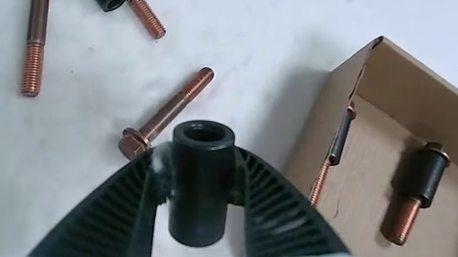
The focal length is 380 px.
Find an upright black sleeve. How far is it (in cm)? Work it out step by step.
Pixel: (202, 179)
Edges: (202, 247), (206, 121)
Size in pixels = √((206 − 202)² + (247 − 121)²) = 126 px
Actual size ≈ 4.1 cm
Distance from the camera = focal length × actual size ÷ size in pixels = 380 × 4.1 ÷ 126 = 12.4 cm
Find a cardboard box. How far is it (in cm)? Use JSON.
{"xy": [372, 78], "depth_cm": 25.2}
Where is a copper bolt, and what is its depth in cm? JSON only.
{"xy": [166, 112], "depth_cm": 21.9}
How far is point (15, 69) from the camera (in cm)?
21.2
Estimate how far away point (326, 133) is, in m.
0.212
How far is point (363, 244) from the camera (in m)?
0.236
